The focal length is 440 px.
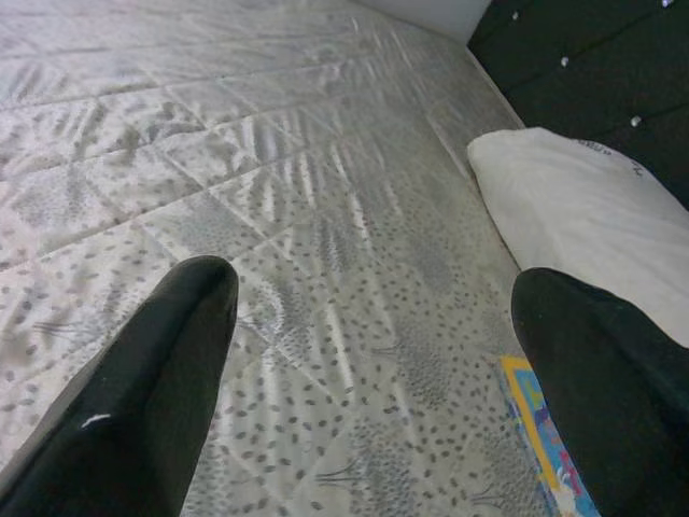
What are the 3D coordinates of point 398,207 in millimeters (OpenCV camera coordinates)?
(73, -75, 644)

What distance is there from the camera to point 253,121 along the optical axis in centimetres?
63.5

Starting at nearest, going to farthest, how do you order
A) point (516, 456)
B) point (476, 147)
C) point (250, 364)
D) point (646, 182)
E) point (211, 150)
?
point (250, 364) → point (516, 456) → point (211, 150) → point (646, 182) → point (476, 147)

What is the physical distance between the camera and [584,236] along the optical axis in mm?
601

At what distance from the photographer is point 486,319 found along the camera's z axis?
0.56 metres

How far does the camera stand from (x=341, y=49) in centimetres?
95.4

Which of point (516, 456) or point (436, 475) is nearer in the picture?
point (436, 475)

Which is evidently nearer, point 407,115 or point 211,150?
point 211,150

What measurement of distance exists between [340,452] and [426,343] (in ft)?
0.55

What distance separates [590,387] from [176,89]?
0.66 meters

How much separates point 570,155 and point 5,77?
0.79 meters

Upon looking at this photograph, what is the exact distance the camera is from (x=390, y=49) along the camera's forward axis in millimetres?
1076

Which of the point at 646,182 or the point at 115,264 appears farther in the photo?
the point at 646,182

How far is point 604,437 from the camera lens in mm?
72

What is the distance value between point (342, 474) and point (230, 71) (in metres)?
0.62

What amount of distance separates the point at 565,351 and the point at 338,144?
0.64 metres

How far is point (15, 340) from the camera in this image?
1.061ft

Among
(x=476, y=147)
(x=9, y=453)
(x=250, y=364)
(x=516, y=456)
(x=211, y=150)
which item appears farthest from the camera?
(x=476, y=147)

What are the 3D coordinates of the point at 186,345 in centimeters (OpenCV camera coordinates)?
(-2.7, 1.5, 7.2)

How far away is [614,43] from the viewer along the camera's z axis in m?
0.91

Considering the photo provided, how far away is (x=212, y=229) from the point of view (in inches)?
18.47

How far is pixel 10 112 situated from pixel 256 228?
11.33 inches

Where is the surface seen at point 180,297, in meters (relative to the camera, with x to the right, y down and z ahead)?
(-0.031, 0.007, 0.078)
